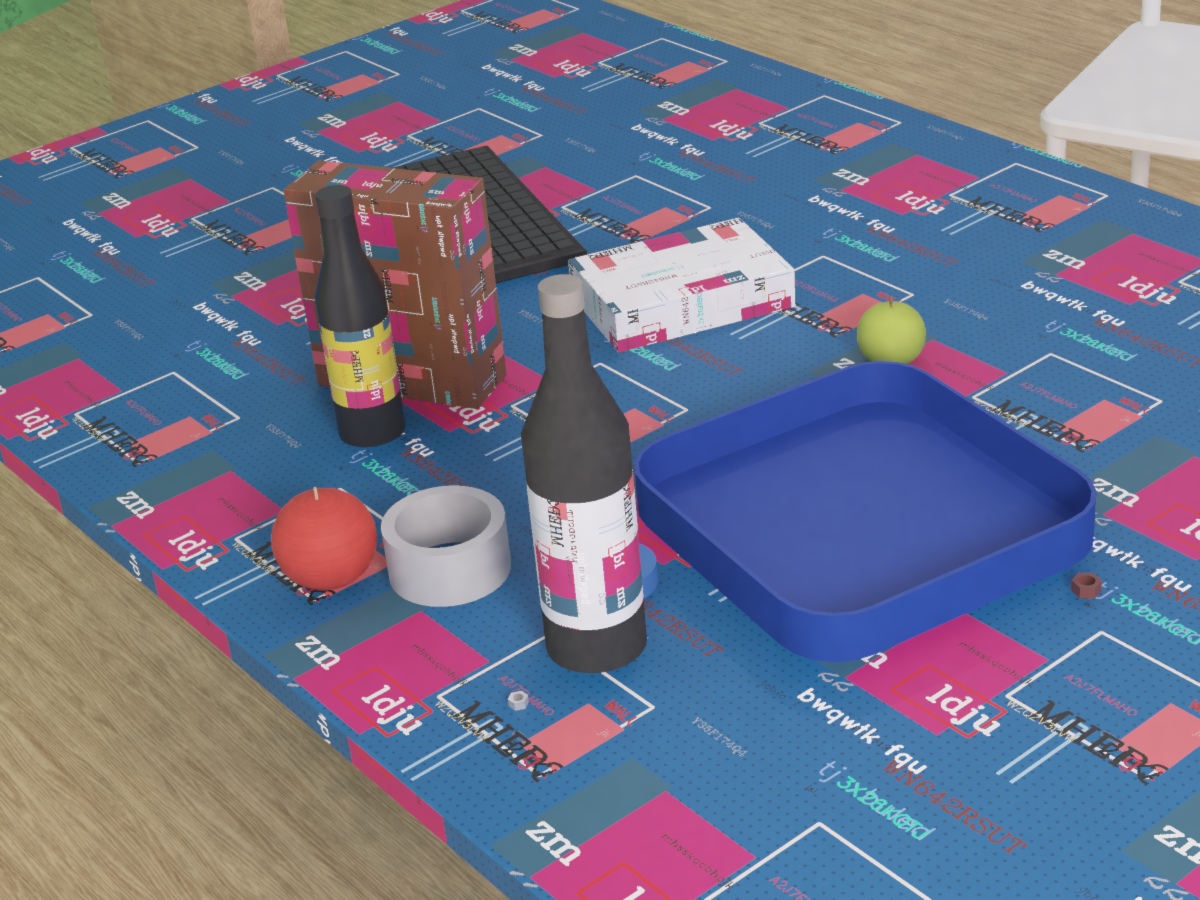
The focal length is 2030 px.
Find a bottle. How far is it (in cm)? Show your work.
Location: (581, 498)
Opposite edges: (526, 479), (632, 467)
Size in the image = sqrt((632 - 526)^2 + (479 - 467)^2) = 107 px
True size ≈ 7.4 cm
Distance = focal length * true size / size in the image = 2030 * 7.4 / 107 = 140.4 cm
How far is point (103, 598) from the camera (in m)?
2.853
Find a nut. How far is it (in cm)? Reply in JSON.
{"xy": [518, 700], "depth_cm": 146.6}
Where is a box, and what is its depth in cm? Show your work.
Location: (416, 272)
Opposite edges: (381, 167), (409, 398)
Size in the image = sqrt((409 - 381)^2 + (398 - 167)^2) = 233 px
True size ≈ 21.0 cm
Distance = focal length * true size / size in the image = 2030 * 21.0 / 233 = 183.0 cm
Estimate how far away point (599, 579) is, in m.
1.443
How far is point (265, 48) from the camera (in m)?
3.398
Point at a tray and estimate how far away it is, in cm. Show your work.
Location: (863, 508)
Opposite edges: (698, 572), (1038, 443)
Size in the image = sqrt((1038 - 698)^2 + (572 - 443)^2) = 364 px
True size ≈ 29.8 cm
Distance = focal length * true size / size in the image = 2030 * 29.8 / 364 = 166.2 cm
